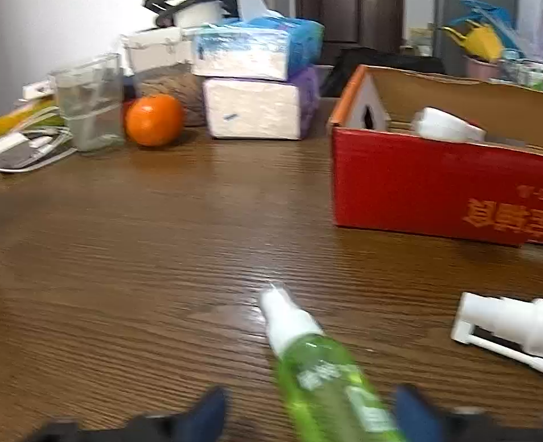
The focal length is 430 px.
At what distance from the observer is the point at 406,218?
27.2cm

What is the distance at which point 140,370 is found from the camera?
195 millimetres

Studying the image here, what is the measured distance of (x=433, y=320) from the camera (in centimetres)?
20.9

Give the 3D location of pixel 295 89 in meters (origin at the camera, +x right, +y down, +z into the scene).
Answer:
(0.022, -0.133, 0.416)

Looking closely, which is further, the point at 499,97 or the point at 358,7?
the point at 358,7

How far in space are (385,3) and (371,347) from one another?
474.9 cm

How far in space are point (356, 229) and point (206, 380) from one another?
0.495 ft

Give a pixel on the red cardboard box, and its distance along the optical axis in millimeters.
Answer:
(486, 200), 247 millimeters

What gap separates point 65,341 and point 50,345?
1.0 cm

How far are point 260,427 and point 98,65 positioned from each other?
1.464 ft

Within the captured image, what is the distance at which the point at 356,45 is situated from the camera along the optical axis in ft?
14.577

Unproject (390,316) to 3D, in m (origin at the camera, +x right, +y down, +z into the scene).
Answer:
(0.063, 0.049, 0.215)

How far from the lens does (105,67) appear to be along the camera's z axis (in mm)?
458

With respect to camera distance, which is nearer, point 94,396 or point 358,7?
point 94,396

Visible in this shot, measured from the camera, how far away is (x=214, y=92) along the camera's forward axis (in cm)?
43.4

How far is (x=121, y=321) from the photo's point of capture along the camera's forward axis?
228 mm

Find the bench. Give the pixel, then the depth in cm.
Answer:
[87, 280], 26.3 cm

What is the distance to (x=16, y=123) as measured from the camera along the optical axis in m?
0.567

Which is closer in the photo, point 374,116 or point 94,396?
point 94,396

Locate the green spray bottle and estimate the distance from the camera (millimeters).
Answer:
(344, 411), 127 millimeters
